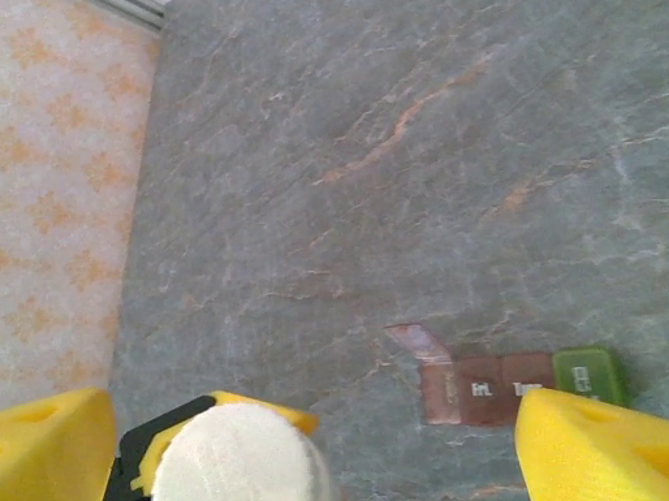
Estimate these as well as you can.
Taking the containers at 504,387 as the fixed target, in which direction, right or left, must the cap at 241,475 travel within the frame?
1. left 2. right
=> 2
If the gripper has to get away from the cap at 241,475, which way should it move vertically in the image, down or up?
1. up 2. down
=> 1
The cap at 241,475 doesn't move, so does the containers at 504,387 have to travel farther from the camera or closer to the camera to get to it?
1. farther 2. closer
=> 2
